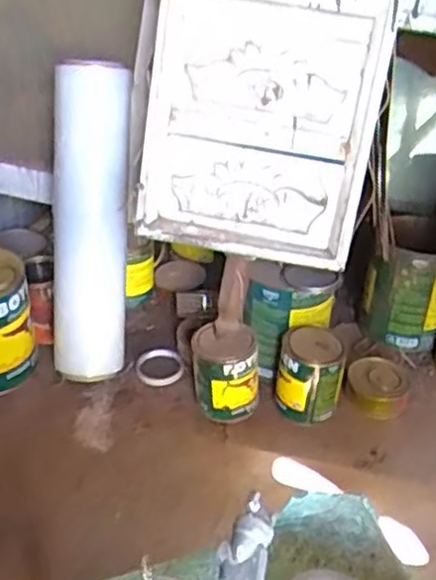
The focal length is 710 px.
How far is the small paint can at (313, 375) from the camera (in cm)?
118.1
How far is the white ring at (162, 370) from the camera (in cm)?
128.9
